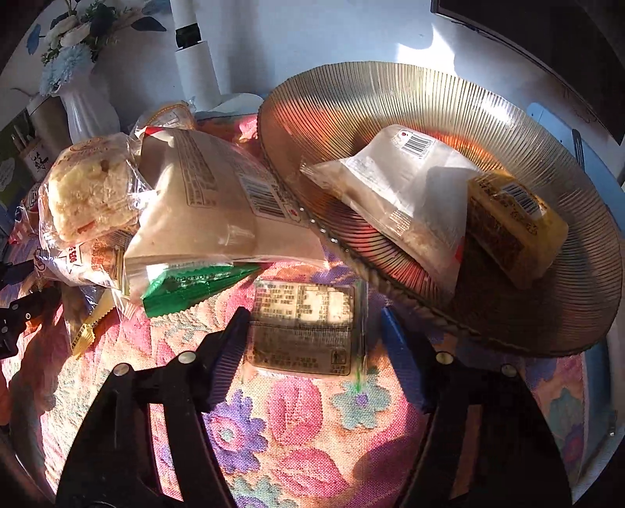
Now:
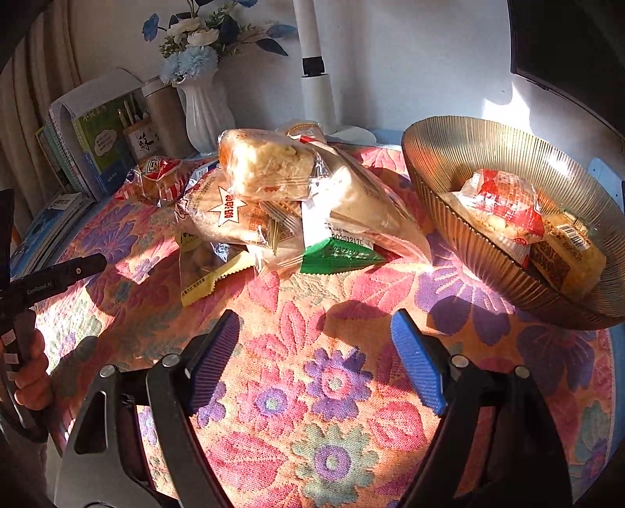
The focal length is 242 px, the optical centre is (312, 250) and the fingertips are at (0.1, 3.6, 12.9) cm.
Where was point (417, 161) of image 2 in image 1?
[298, 125]
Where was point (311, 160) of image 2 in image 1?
[124, 171]
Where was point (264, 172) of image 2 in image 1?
[73, 209]
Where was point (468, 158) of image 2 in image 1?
[375, 110]
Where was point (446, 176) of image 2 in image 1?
[345, 136]
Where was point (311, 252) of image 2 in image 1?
[150, 292]
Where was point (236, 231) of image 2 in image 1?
[84, 275]
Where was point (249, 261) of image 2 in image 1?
[111, 301]
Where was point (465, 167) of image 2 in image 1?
[372, 122]
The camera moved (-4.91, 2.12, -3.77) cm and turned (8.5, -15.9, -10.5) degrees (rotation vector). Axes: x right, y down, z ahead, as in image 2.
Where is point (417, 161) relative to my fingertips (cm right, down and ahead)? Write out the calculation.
Match in image 1: (298, 125)
Lens distortion: too large to triangulate
Depth by eye ≈ 19.4 cm
Right of the camera ≈ 9.6 cm
Down from the camera ≈ -8.1 cm
Offset = (right, down, depth) - fingertips = (9.6, -8.1, 19.4) - (0.1, 3.6, 12.9) = (9.5, -11.7, 6.5) cm
Would closing now pinch that exact spot? no
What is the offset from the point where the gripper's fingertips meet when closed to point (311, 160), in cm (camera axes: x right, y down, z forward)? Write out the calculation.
Match in image 1: (124, 171)
Lens distortion: too large to triangulate
Depth by eye ≈ 13.5 cm
Right of the camera ≈ -0.1 cm
Down from the camera ≈ -5.3 cm
Offset = (right, down, depth) - fingertips = (-0.1, -5.3, 13.5) - (0.1, 3.6, 12.9) = (-0.2, -8.9, 0.6) cm
Would closing now pinch that exact spot? no
